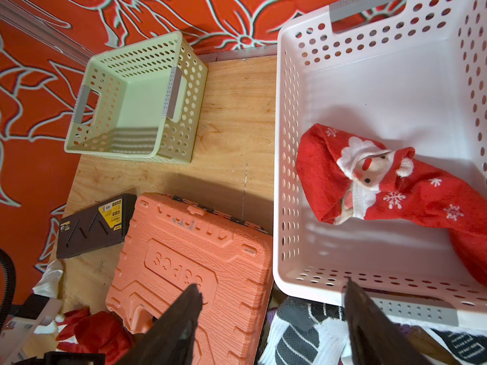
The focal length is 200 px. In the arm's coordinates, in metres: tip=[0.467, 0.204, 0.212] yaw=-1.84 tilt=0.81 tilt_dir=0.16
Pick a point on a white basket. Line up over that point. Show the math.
White basket: pixel (281, 158)
Going straight down, the gripper lands at: (332, 257)
Gap right in the image ≈ -0.039 m
Gap up in the image ≈ 0.105 m
Image right, in the arm's axes = (cos(yaw), sin(yaw)) = (cos(-1.84), sin(-1.84)) = (-0.266, -0.964)
Image up, in the arm's axes = (-sin(yaw), cos(yaw)) = (0.964, -0.266)
Move = gap right × image right + gap up × image up = -0.039 × (-0.266, -0.964) + 0.105 × (0.964, -0.266) = (0.112, 0.010) m
New position = tip + move = (0.467, 0.204) + (0.112, 0.010) = (0.579, 0.214) m
Distance to move = √(0.112² + 0.010²) = 0.112 m
Lined up to begin with (within 0.02 m)? 0.112 ≥ 0.02, so no
